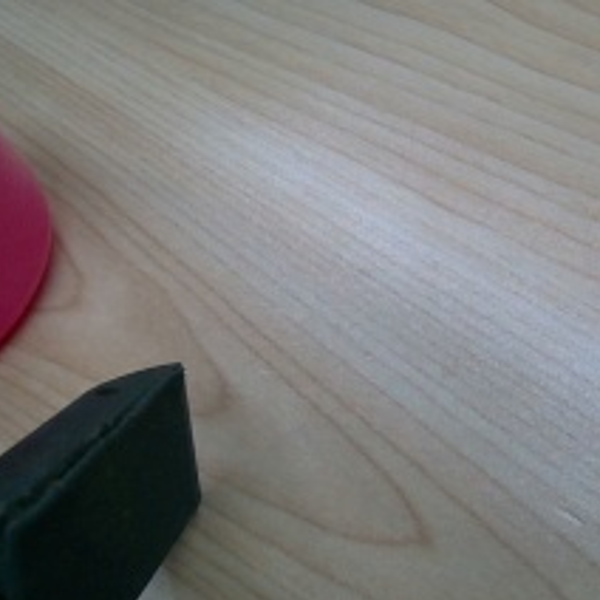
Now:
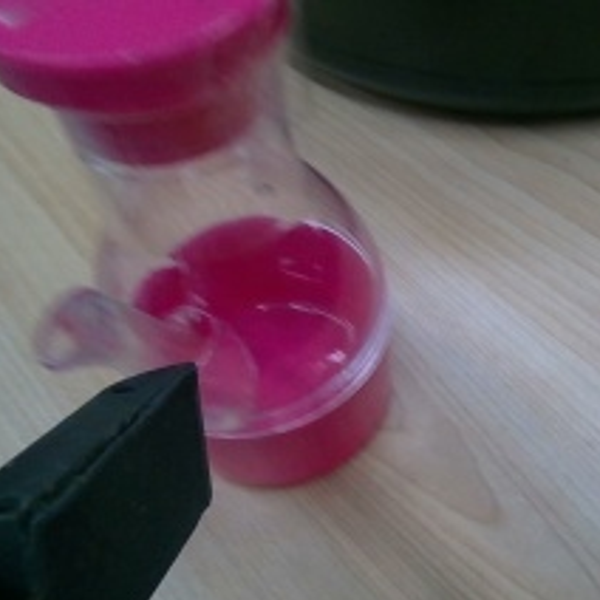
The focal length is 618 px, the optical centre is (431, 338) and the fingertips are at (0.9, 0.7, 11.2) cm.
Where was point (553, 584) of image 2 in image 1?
[314, 487]
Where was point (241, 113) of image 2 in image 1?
out of view
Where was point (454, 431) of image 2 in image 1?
[159, 294]
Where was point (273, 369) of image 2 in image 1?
out of view
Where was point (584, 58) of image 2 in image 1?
out of view
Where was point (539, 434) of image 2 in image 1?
[289, 274]
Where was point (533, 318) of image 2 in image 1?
[280, 120]
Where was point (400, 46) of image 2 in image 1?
out of view
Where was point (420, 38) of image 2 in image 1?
out of view
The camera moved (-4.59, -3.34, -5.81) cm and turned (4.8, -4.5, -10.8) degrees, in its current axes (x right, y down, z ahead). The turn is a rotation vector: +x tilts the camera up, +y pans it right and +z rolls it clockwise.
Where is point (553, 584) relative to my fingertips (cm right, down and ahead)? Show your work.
Match in image 1: (314, 487)
Lens distortion: small
Without the rotation = (314, 487) rotated by (-4.8, 4.5, 10.8) degrees = (331, 520)
Shift in x = 331 - 553 = -222 px
Pixels from centre = 331 - 431 = -100 px
Depth = (focal length * move right - pixels from centre * move ahead) / shift = (618 * (-4.59) - (-100) * (-5.81)) / (-222) = (-2836.62 - 581) / (-222) = -3417.62 / (-222) = 15.4 cm
Right of the camera = (x - centre x) * depth / focal length = (553 - 431) * 15.4 / 618 = 3.0 cm
Down from the camera = (y - centre y) * depth / focal length = (584 - 338) * 15.4 / 618 = 6.1 cm
Offset = (right, down, depth) - fingertips = (3.0, 6.1, 15.4) - (0.9, 0.7, 11.2) = (2.1, 5.4, 4.2) cm
Between the fingers? no
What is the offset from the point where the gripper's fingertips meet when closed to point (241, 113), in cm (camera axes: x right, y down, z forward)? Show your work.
Match in image 1: out of view, so can't triangulate
Estimated depth ~ 10.8 cm
Right of the camera = (x - centre x) * depth / focal length = (241 - 431) * 10.8 / 618 = -3.3 cm
Down from the camera = (y - centre y) * depth / focal length = (113 - 338) * 10.8 / 618 = -3.9 cm
Offset = (right, down, depth) - fingertips = (-3.3, -3.9, 10.8) - (0.9, 0.7, 11.2) = (-4.2, -4.6, -0.4) cm
Between the fingers? no
